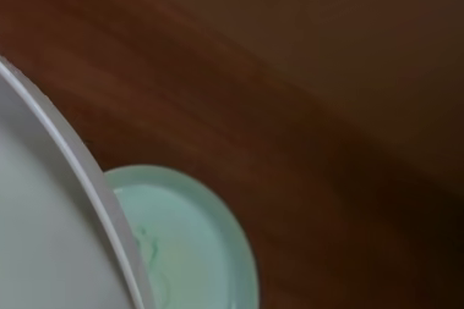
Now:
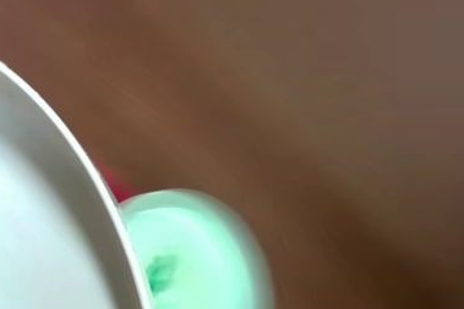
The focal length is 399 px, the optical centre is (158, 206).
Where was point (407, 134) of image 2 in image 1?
[392, 39]
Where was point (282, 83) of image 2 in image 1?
[238, 11]
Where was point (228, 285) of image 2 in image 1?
[205, 253]
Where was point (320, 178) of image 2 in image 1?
[304, 109]
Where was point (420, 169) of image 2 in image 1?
[415, 75]
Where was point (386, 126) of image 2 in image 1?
[366, 34]
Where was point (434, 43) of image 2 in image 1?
out of view
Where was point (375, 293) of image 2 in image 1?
[385, 221]
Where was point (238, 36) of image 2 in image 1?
out of view
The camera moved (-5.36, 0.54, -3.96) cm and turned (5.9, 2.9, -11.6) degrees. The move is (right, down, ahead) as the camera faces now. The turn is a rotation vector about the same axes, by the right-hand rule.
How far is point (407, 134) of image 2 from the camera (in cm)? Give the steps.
In image 1: (392, 39)
Lens distortion: small
Without the rotation = (392, 39) rotated by (-5.9, -2.9, 11.6) degrees = (382, 134)
Shift in x = 382 - 407 = -25 px
Pixels from centre = 382 - 158 = 224 px
Depth = (focal length × move right - pixels from centre × move ahead) / shift = (399 × (-5.36) - 224 × (-3.96)) / (-25) = (-2138.64 - (-887.04)) / (-25) = -1251.6 / (-25) = 50.1 cm
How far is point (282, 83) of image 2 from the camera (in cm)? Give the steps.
In image 1: (238, 11)
Lens distortion: small
Without the rotation = (238, 11) rotated by (-5.9, -2.9, 11.6) degrees = (246, 78)
Shift in x = 246 - 282 = -36 px
Pixels from centre = 246 - 158 = 88 px
Depth = (focal length × move right - pixels from centre × move ahead) / shift = (399 × (-5.36) - 88 × (-3.96)) / (-36) = (-2138.64 - (-348.48)) / (-36) = -1790.16 / (-36) = 49.7 cm
